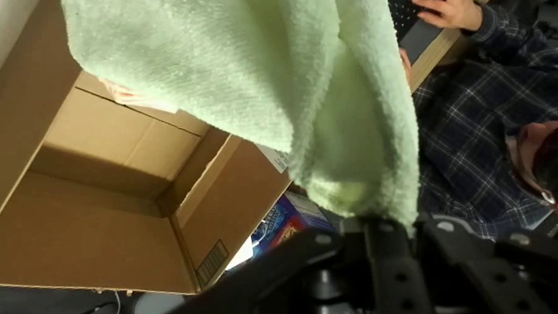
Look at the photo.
[request] What is the distance between the camera and point (x=42, y=213)?
[reply] 0.709 m
[request] distance from camera to point (x=222, y=61)?
[reply] 0.157 m
[request] How far would I have to move to get from point (x=556, y=129) to point (x=222, y=61) in a straight line?
[reply] 0.827 m
